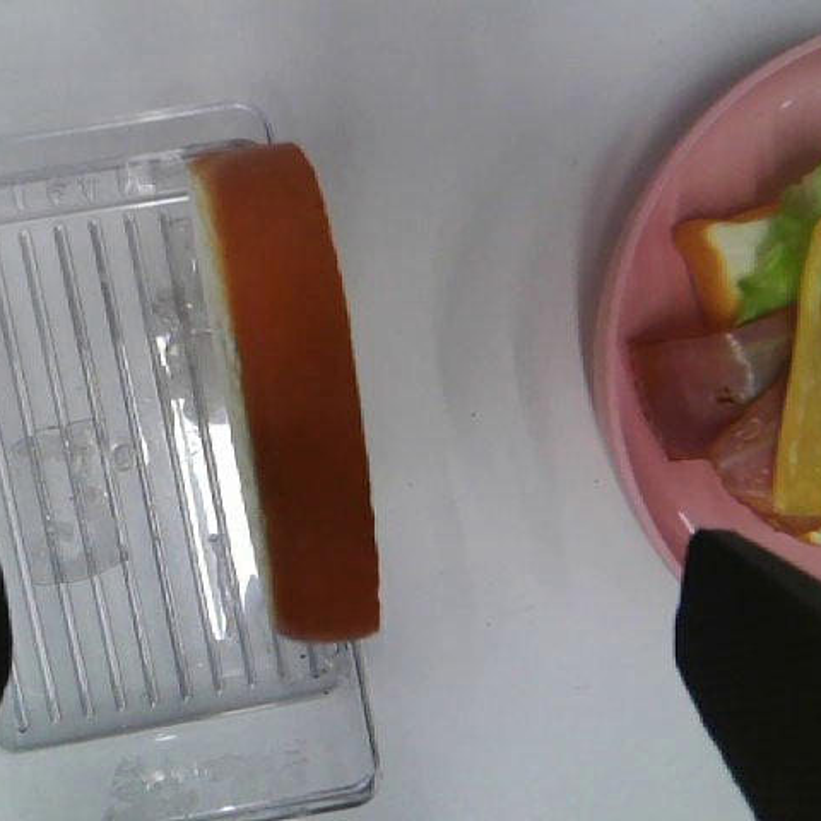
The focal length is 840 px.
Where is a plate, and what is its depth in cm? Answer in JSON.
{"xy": [820, 101], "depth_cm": 26.9}
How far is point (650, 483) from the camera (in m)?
0.273
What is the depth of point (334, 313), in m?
0.141
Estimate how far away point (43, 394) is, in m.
0.277
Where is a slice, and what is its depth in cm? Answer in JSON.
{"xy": [272, 289], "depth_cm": 14.1}
